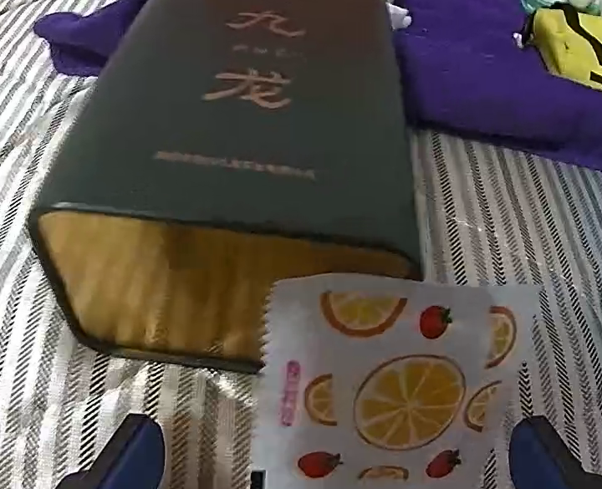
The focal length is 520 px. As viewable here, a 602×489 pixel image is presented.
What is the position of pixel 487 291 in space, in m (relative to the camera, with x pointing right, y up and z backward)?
(0.039, -0.010, -0.103)

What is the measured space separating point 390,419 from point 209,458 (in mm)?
48

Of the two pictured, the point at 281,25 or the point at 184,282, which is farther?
the point at 281,25

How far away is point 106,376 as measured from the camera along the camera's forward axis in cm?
13.2

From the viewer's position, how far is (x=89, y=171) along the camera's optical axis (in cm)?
9.3

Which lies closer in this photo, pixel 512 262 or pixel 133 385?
pixel 133 385

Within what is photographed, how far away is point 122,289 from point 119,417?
0.041 metres

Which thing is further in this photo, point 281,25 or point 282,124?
point 281,25

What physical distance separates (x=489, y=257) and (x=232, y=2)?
0.406 feet

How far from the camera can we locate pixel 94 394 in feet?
0.422

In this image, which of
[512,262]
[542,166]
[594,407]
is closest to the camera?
[594,407]

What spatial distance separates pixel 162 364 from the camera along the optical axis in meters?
0.136

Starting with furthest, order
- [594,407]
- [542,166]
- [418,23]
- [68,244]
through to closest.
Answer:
[418,23]
[542,166]
[594,407]
[68,244]

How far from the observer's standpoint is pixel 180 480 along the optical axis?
4.69 inches

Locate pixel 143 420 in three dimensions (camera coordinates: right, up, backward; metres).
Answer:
(-0.035, -0.037, -0.104)

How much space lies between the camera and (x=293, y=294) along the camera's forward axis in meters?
0.099

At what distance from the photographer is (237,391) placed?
135 mm

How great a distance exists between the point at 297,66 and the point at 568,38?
7.80 inches

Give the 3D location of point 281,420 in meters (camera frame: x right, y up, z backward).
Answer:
(-0.005, -0.040, -0.112)

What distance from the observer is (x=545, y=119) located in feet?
0.674

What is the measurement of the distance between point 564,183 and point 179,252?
0.621 feet

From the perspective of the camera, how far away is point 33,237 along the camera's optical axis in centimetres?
9.5

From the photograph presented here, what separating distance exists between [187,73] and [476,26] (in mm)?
231
